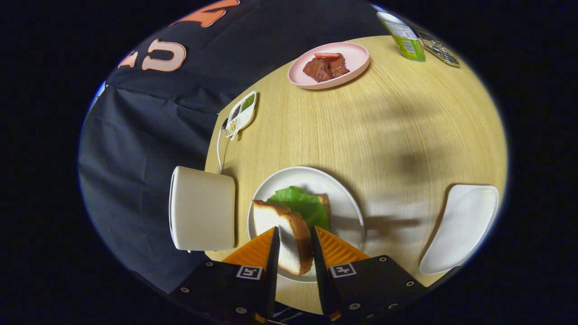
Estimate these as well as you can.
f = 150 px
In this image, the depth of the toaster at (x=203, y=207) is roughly 25.8 centimeters.
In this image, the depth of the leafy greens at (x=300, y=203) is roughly 19.6 centimeters.
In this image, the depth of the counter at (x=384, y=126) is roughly 17.0 centimeters.
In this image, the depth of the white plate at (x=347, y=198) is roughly 16.8 centimeters.
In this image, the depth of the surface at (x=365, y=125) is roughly 18.9 centimeters.
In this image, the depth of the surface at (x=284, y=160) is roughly 27.1 centimeters.
